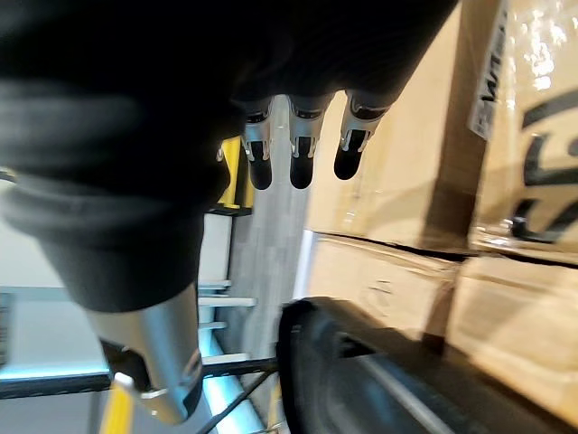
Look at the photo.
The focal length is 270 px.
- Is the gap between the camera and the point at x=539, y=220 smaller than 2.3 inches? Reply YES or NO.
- NO
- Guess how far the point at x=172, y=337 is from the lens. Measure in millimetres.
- 77 millimetres
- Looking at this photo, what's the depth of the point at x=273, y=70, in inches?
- 2.5 inches
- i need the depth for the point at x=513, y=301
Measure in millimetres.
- 142 millimetres
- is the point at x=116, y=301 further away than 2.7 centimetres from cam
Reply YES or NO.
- YES
